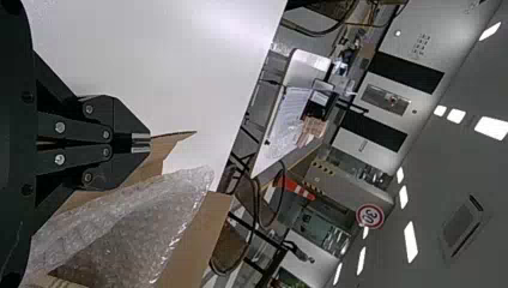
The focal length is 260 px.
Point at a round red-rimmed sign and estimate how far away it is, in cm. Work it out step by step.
Pixel: (369, 213)
Endpoints: (356, 216), (383, 216)
Size in the image = 383 - 356 = 27 px
Physical size ≈ 45.0 cm
Distance from the camera = focal length * physical size / size in the image = 260 * 45.0 / 27 = 433.3 cm
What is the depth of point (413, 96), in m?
8.787
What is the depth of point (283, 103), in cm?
106.8
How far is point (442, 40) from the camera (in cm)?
809.1
